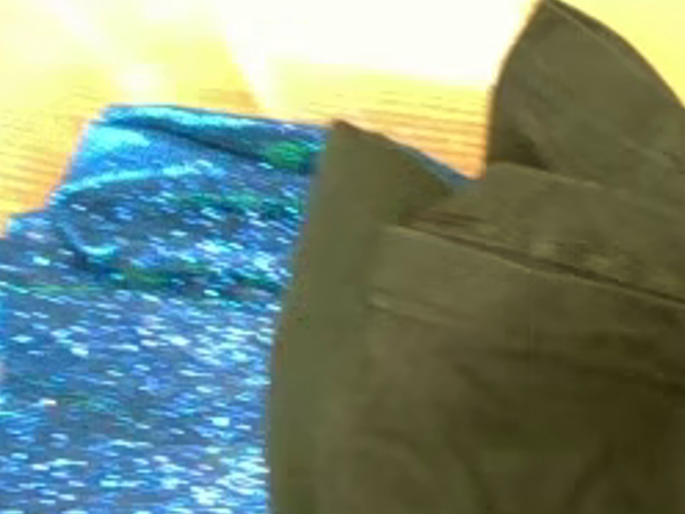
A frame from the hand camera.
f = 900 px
larger camera distance point (589, 429) or point (277, 181) ... point (277, 181)
larger camera distance point (556, 388) or point (78, 230) ... point (78, 230)
larger camera distance point (75, 402) or point (459, 332) ... point (75, 402)
point (316, 413) distance from lens (inches) ... 8
point (75, 402)–point (277, 181) distance (inches) ... 3
